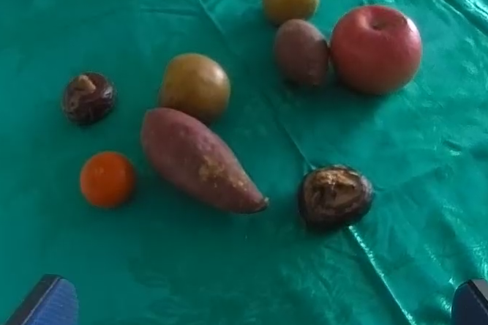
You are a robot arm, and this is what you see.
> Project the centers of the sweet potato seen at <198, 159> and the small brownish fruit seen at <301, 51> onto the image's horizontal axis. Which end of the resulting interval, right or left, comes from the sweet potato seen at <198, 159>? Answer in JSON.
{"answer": "left"}
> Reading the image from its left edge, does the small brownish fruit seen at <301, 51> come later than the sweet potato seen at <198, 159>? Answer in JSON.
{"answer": "yes"}
